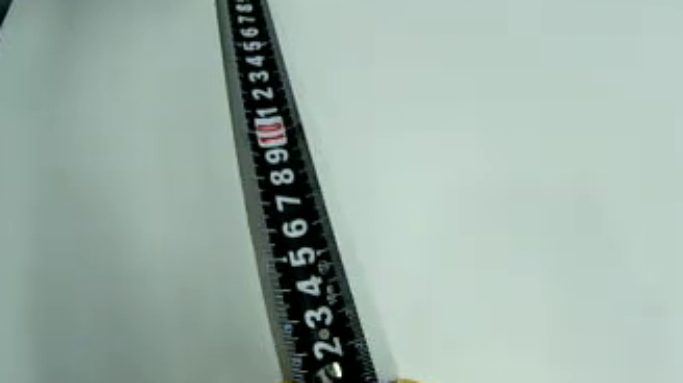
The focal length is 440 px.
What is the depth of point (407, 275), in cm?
14.3
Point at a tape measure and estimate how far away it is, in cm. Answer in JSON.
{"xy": [311, 307], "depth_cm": 13.1}
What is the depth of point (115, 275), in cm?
14.4
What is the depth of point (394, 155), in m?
0.17
